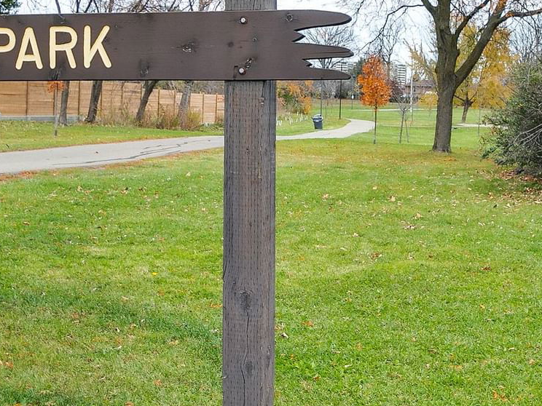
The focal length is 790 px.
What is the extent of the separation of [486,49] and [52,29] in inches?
1381

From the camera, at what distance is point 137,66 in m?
3.30

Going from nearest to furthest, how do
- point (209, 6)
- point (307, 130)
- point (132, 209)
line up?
point (132, 209)
point (209, 6)
point (307, 130)

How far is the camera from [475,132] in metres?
49.2

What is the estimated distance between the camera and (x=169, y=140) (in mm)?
28062

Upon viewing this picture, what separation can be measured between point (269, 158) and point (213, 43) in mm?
517

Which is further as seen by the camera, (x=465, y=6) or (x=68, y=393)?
(x=465, y=6)

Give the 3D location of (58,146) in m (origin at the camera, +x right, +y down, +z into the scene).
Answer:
(-6.09, -1.65, 23.21)

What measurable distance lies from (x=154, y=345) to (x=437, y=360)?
2132mm

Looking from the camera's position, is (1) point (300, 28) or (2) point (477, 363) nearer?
(1) point (300, 28)

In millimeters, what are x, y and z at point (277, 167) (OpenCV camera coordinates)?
(178, -863, 19222)

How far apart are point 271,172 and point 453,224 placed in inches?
332

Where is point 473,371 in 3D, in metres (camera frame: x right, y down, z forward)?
(1.43, 1.19, 5.60)

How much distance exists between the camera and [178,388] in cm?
529

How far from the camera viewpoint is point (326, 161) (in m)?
20.4

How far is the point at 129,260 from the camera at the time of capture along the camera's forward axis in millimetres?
8925

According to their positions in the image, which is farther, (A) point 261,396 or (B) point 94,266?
(B) point 94,266

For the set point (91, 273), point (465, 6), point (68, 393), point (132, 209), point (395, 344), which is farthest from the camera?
point (465, 6)

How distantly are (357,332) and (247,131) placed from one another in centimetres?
371

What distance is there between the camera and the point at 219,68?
10.3ft

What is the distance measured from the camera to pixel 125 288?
7.83m

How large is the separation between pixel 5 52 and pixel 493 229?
8379 mm

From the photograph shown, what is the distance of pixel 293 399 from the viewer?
16.9 ft
